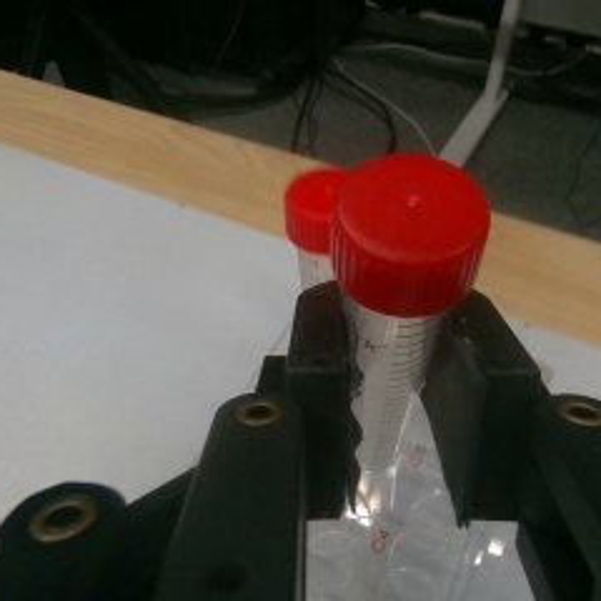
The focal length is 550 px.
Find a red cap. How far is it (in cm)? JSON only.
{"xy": [411, 221], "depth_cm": 5.8}
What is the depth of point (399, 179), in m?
0.062
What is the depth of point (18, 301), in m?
0.269
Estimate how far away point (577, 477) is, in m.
0.058
